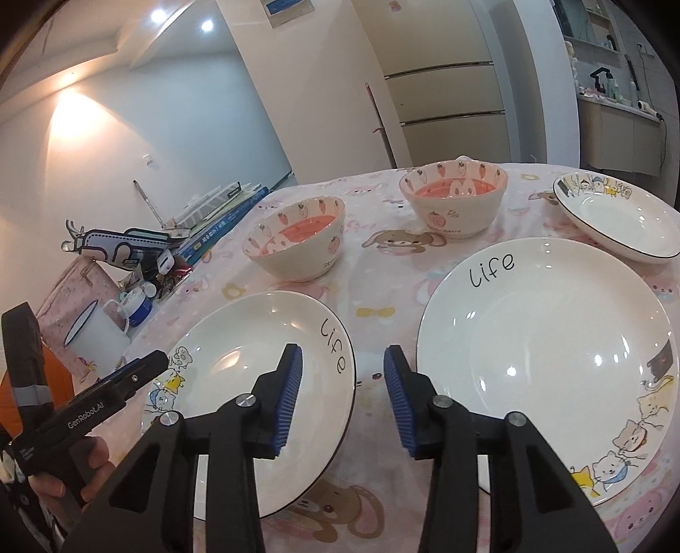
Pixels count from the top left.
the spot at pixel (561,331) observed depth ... 133 mm
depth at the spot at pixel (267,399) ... 82 mm
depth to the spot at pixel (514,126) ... 1176 mm
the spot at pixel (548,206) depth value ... 237 mm
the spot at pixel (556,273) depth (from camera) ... 160 mm
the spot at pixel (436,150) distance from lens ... 1064 mm
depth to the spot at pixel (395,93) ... 931 mm
